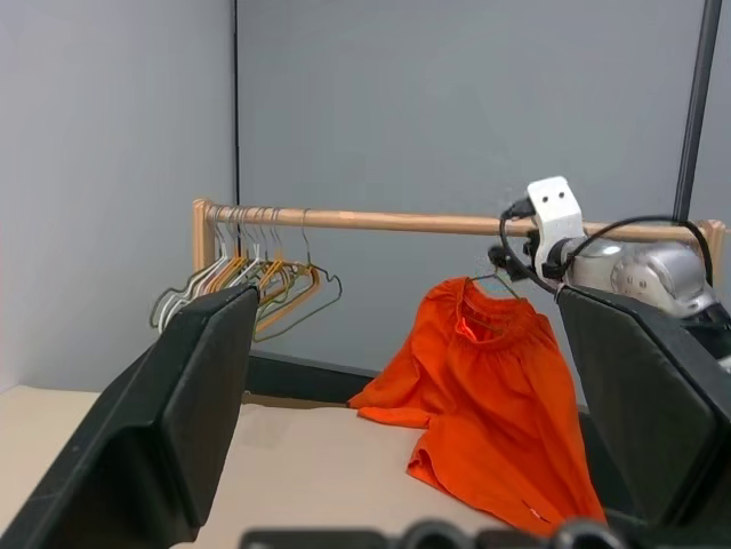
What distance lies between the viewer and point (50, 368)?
806mm

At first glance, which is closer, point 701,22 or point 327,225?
point 327,225

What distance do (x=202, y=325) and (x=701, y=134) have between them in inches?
53.50

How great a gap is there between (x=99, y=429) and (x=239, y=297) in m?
0.037

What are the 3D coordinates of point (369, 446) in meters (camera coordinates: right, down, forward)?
(0.012, 0.239, 0.625)

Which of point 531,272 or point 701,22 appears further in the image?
point 701,22

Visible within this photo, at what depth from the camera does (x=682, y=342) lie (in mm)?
71

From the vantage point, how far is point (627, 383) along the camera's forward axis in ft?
0.255

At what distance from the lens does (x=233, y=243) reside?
0.735 meters

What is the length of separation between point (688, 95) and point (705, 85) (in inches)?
1.45

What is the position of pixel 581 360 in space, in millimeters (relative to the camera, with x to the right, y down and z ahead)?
(49, 19, 98)

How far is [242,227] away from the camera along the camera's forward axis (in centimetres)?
73.1

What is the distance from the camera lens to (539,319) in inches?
24.13

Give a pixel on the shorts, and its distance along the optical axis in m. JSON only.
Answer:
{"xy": [486, 395], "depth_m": 0.640}

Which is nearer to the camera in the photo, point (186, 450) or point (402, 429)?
point (186, 450)

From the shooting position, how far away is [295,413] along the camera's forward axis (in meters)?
0.718

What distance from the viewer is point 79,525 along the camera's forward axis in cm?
5.6

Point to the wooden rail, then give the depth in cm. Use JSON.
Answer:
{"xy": [400, 221], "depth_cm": 67.7}

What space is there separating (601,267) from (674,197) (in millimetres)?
953
